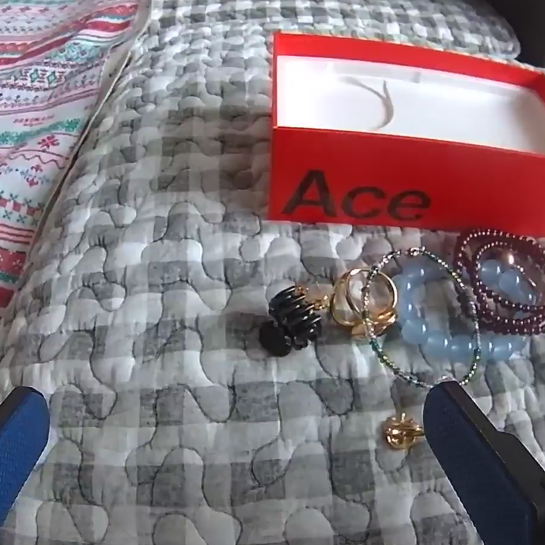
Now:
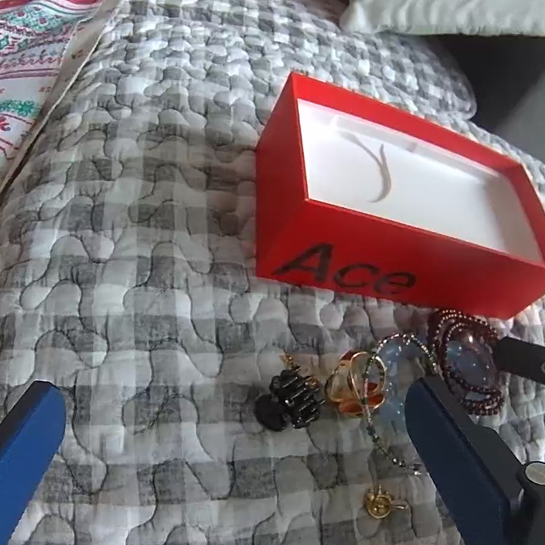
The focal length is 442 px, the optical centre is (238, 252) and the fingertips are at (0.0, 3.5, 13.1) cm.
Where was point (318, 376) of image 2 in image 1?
[331, 304]
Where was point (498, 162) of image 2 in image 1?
[517, 76]
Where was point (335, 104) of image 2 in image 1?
[326, 52]
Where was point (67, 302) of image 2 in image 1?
[94, 262]
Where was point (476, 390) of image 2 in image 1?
[519, 308]
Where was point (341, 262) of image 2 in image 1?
[340, 189]
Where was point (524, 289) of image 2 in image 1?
out of view
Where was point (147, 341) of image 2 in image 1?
[160, 284]
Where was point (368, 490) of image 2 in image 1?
[389, 418]
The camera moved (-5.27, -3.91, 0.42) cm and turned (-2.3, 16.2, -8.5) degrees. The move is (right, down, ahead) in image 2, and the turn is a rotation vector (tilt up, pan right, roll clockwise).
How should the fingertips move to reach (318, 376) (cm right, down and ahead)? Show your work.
In image 1: (331, 304)
Lens distortion: small
Corrected for the turn = (331, 304) rotated by (2.3, -16.2, 8.5) degrees = (198, 289)
Shift in x = 198 - 318 = -120 px
Pixels from centre = 198 - 238 = -40 px
Depth = (focal length * move right - pixels from centre * move ahead) / shift = (442 * (-5.27) - (-40) * 0.42) / (-120) = (-2329.34 - (-16.8)) / (-120) = -2312.54 / (-120) = 19.3 cm
Right of the camera ≈ 3.6 cm
Down from the camera ≈ 5.6 cm
From the fingertips = (right, down, depth) - fingertips = (3.6, 5.6, 19.3) - (0.0, 3.5, 13.1) = (3.6, 2.1, 6.2) cm
Is that point where the fingertips would close? no
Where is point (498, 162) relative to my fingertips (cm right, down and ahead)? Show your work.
In image 1: (517, 76)
Lens distortion: too large to triangulate
Estimated depth ≈ 25.9 cm
Right of the camera ≈ 17.6 cm
Down from the camera ≈ -6.2 cm
From the fingertips = (right, down, depth) - fingertips = (17.6, -6.2, 25.9) - (0.0, 3.5, 13.1) = (17.6, -9.7, 12.8) cm
Is that point where the fingertips would close? no
